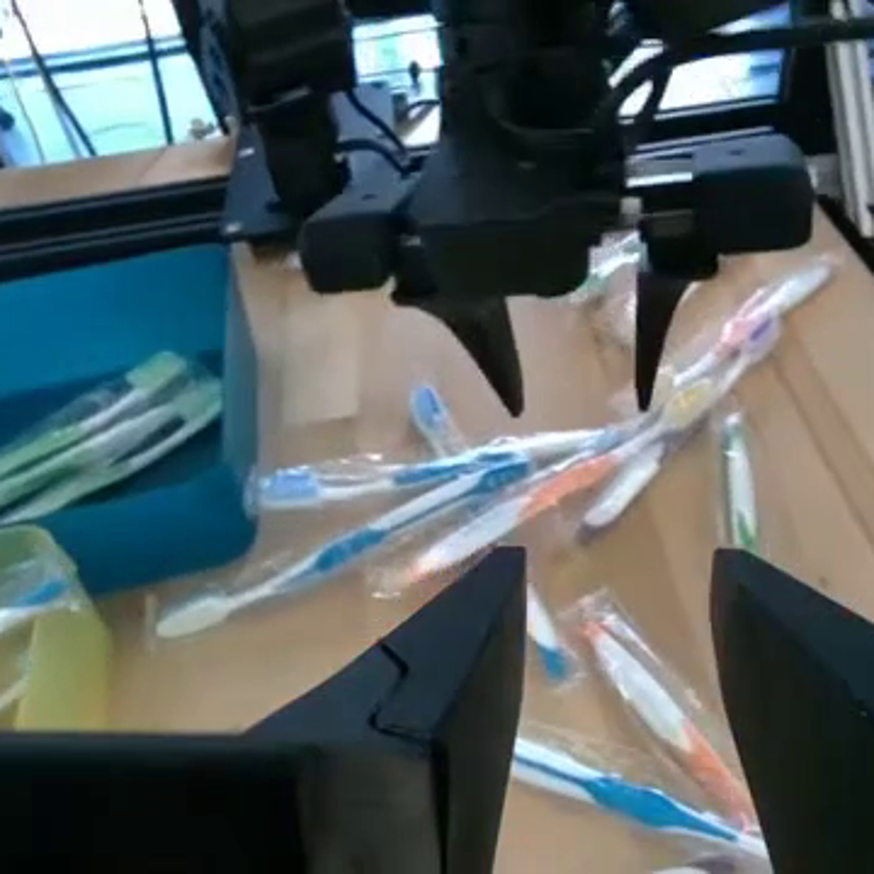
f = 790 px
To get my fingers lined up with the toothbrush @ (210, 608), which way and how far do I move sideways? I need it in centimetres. 16.6 left
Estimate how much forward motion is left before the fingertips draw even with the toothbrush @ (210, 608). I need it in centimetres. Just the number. 21.9
